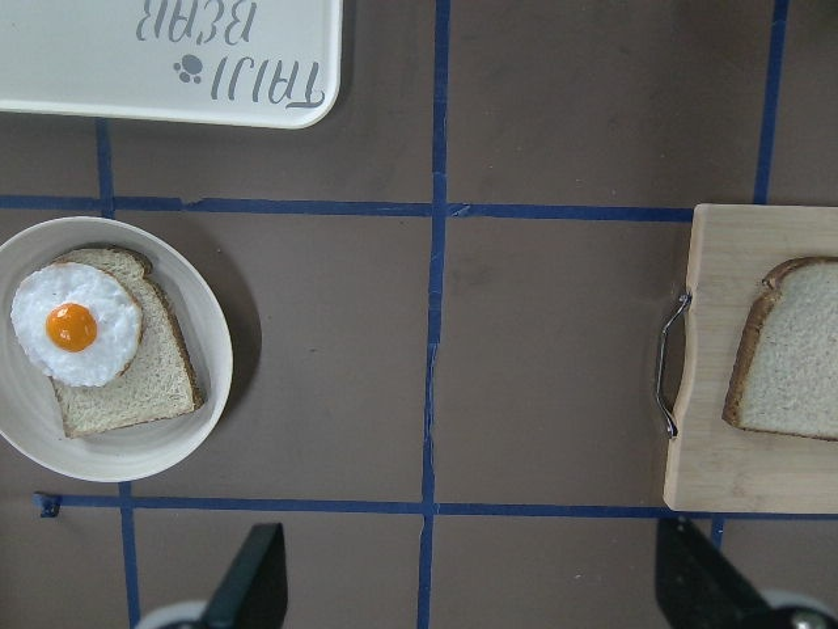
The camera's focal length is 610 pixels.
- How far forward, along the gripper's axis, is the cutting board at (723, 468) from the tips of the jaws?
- about 12.0 in
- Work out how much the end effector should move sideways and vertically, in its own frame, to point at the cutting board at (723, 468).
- right 8.7 in; down 3.8 in
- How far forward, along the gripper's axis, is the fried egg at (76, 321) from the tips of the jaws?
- about 10.8 in
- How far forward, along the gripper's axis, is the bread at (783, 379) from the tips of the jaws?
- about 11.3 in
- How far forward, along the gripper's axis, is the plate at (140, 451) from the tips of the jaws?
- about 11.8 in
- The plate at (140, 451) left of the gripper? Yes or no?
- yes
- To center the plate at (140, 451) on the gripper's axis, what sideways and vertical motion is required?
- left 9.0 in; down 3.2 in
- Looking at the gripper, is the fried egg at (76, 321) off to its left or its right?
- left
